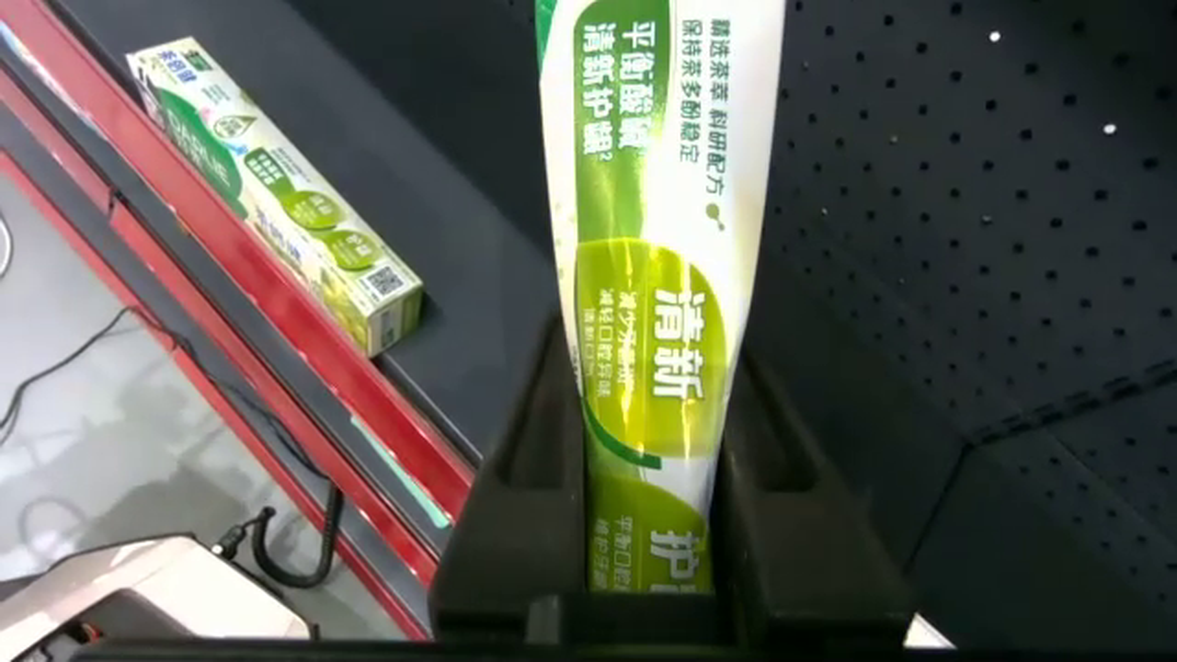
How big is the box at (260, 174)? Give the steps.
True span ≈ 22.7 cm
Endpoints: (145, 50), (406, 331)
Apparent span = √((406 − 145)² + (331 − 50)²) = 384 px
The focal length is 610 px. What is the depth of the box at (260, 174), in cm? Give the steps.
Distance = focal length × true span / apparent span = 610 × 22.7 / 384 = 36.1 cm
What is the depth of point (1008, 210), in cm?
36.6
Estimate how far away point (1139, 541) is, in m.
0.42
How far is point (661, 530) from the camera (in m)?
0.09
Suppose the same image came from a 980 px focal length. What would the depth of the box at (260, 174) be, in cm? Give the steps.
Distance = focal length × true span / apparent span = 980 × 22.7 / 384 = 57.9 cm
